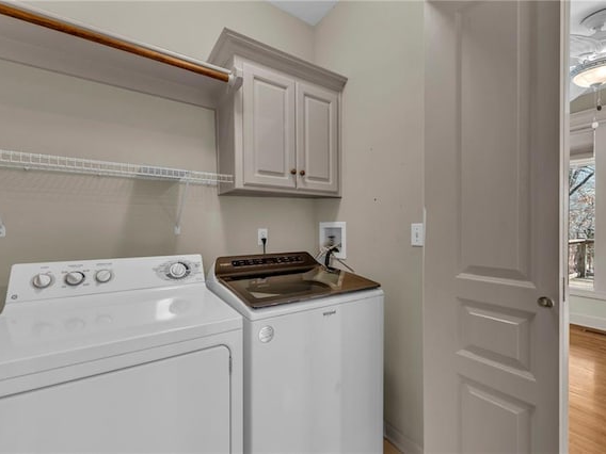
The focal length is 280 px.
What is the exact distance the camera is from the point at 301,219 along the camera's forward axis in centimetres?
216

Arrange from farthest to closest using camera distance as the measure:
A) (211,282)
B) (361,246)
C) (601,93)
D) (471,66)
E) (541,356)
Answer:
1. (601,93)
2. (361,246)
3. (211,282)
4. (471,66)
5. (541,356)

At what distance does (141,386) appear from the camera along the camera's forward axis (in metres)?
0.85

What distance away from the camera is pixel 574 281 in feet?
12.4

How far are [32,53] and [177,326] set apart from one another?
1386mm

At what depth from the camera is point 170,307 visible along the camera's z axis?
111cm

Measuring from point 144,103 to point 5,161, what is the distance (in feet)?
2.17

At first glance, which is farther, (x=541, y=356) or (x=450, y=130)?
(x=450, y=130)

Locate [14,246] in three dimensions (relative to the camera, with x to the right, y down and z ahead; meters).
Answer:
(-1.29, 0.09, 1.27)

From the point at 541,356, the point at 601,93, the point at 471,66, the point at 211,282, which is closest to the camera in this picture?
the point at 541,356

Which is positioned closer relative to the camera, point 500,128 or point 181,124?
point 500,128

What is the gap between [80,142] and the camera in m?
1.40

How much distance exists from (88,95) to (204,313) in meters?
1.27

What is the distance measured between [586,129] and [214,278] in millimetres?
4757

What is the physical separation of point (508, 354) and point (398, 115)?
1255 millimetres

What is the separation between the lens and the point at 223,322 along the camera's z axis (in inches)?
39.2

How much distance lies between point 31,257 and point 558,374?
7.08 feet

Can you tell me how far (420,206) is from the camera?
1461mm

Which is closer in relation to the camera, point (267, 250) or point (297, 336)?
point (297, 336)

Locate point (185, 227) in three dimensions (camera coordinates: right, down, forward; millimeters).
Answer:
(-706, 4, 1688)

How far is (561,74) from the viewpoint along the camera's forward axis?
0.91 m

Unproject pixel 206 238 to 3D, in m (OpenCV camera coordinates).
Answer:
(-0.60, 0.07, 1.76)

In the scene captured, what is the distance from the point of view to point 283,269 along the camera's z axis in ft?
5.97
